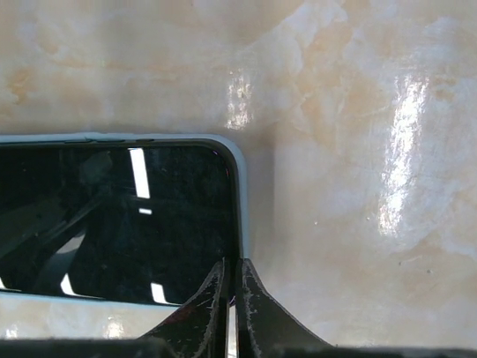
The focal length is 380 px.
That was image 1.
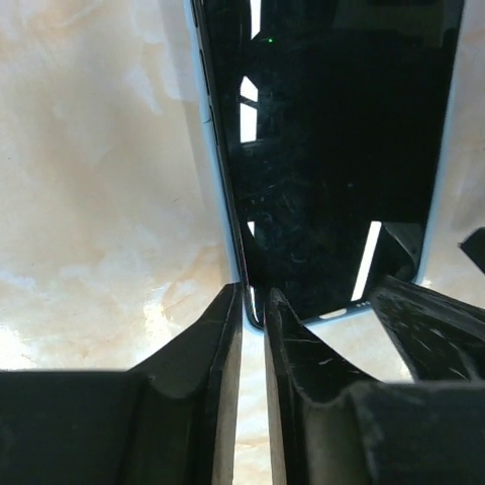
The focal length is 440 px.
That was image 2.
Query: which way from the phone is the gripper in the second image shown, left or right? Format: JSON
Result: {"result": "left"}
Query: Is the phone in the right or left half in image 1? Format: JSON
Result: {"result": "left"}
